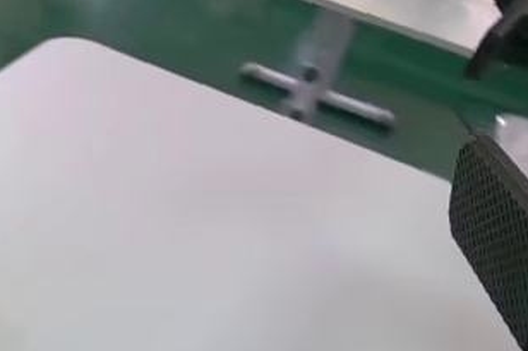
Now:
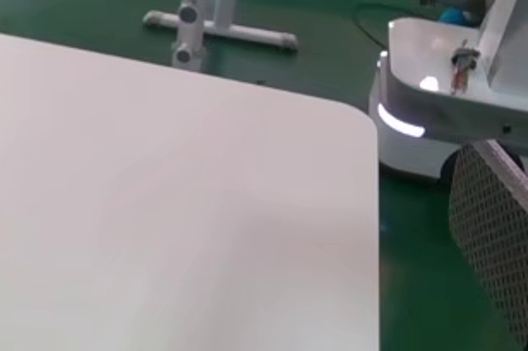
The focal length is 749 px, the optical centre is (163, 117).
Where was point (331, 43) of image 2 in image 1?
[429, 129]
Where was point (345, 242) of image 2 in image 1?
[487, 348]
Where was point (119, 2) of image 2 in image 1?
[218, 48]
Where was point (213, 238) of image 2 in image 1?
[347, 316]
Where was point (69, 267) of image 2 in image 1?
[195, 318]
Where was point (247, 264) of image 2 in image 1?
out of view
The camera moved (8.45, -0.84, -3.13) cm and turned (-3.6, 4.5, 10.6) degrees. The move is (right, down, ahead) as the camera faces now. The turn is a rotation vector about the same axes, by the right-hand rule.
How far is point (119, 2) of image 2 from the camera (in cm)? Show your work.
Match in image 1: (218, 48)
Lens distortion: small
Corrected for the turn = (218, 48) rotated by (3.6, -4.5, -10.6) degrees = (142, -3)
Disparity in x = 142 - 119 = 23 px
Pixels from centre = 142 - 163 = -21 px
Depth = (focal length × move right - pixels from centre × move ahead) / disparity = (749 × 8.45 - (-21) × (-3.13)) / 23 = (6329.05 - 65.73) / 23 = 6263.32 / 23 = 272.3 cm
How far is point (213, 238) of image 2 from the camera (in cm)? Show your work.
Match in image 1: (347, 316)
Lens distortion: small
Corrected for the turn = (347, 316) rotated by (3.6, -4.5, -10.6) degrees = (312, 233)
Disparity in x = 312 - 213 = 99 px
Pixels from centre = 312 - 163 = 149 px
Depth = (focal length × move right - pixels from centre × move ahead) / disparity = (749 × 8.45 - 149 × (-3.13)) / 99 = (6329.05 - (-466.37)) / 99 = 6795.42 / 99 = 68.6 cm
